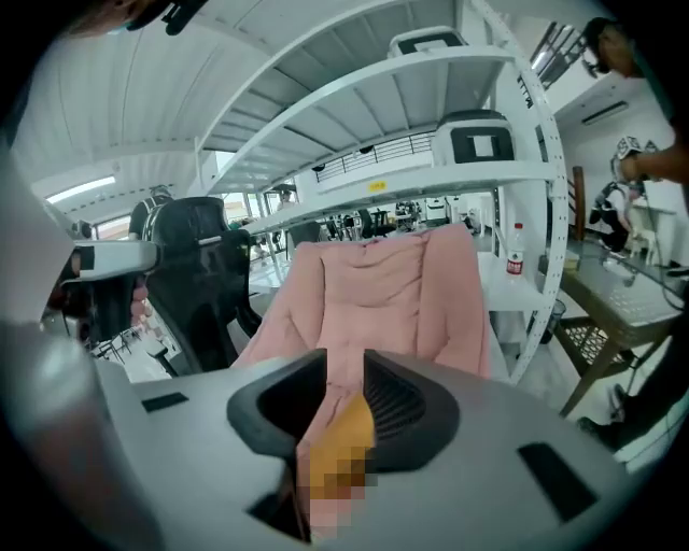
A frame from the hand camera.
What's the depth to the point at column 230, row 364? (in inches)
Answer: It's 22.5in away.
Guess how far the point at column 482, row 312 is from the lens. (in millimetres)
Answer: Estimated at 267mm.
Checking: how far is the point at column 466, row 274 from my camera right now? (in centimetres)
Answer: Its depth is about 32.5cm.
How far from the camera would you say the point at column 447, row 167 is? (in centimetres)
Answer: 36.6cm.
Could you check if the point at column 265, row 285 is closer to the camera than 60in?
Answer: Yes
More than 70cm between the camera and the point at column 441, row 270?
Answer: No
